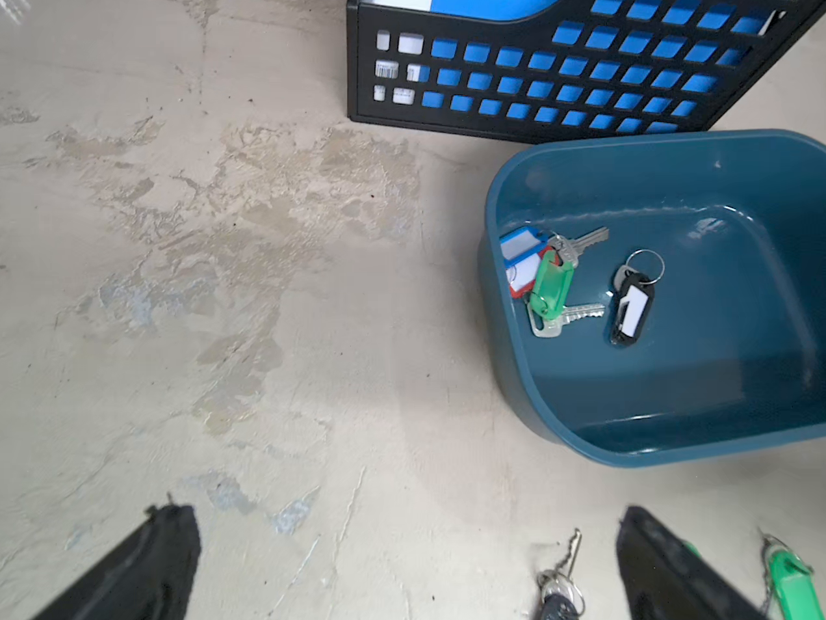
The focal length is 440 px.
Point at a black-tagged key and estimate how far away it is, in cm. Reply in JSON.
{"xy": [636, 293], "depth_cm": 29.0}
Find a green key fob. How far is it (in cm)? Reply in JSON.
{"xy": [554, 276], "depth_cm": 28.7}
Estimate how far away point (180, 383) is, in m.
0.250
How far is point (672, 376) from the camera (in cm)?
27.7
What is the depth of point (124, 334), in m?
0.256
